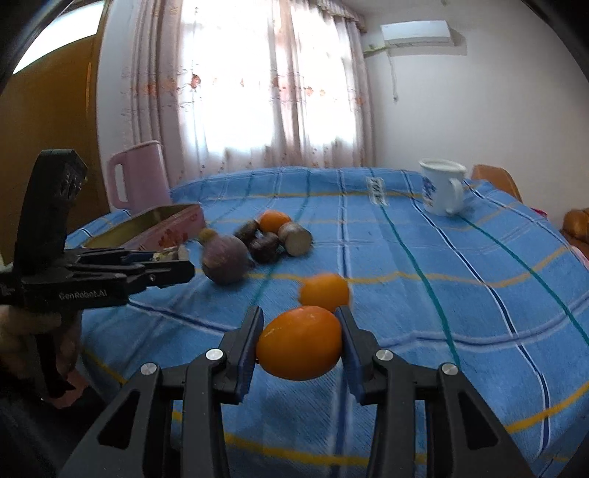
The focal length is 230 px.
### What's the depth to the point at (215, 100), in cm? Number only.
106.3

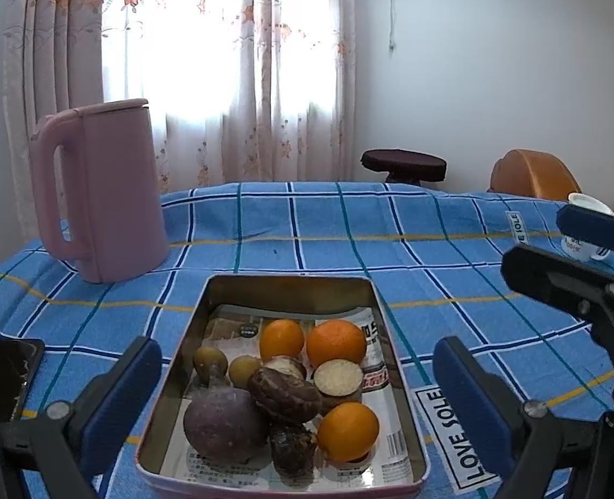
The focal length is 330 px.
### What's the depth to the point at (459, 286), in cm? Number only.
36.0

